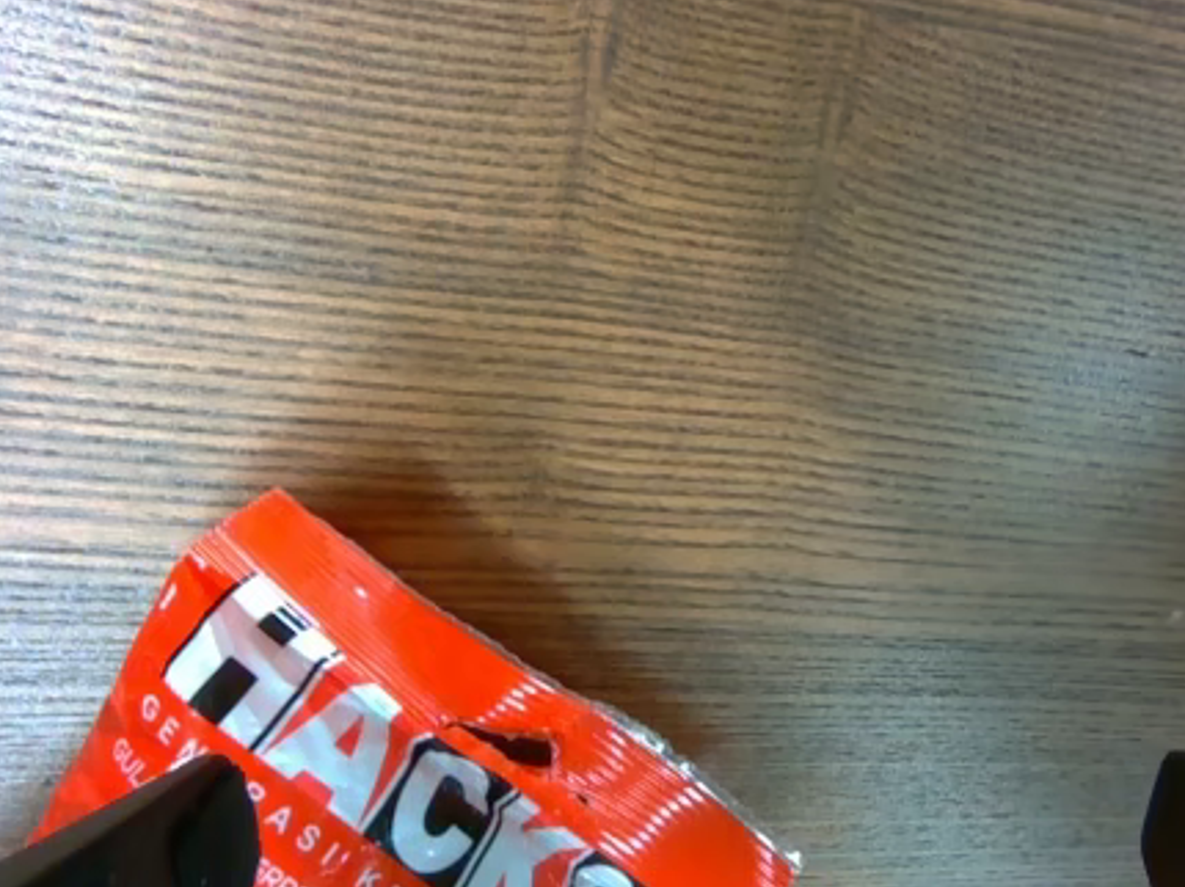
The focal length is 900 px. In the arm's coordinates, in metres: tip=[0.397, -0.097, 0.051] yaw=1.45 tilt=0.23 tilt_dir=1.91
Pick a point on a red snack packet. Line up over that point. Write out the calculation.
Red snack packet: pixel (500, 844)
Spot straight below the gripper: (616, 557)
Gap right in the picture ≈ -0.022 m
Gap up in the picture ≈ -0.036 m
Picture right, in the arm's axes = (cos(yaw), sin(yaw)) = (cos(1.45), sin(1.45)) = (0.121, 0.993)
Picture up, in the arm's axes = (-sin(yaw), cos(yaw)) = (-0.993, 0.121)
Move = gap right × picture right + gap up × picture up = -0.022 × (0.121, 0.993) + (-0.036) × (-0.993, 0.121) = (0.033, -0.026) m
Target = tip + move = (0.397, -0.097) + (0.033, -0.026) = (0.430, -0.123) m
Distance to move = √(0.033² + (-0.026)²) = 0.042 m
Lined up before the move (within 0.02 m)? 0.042 ≥ 0.02, so no
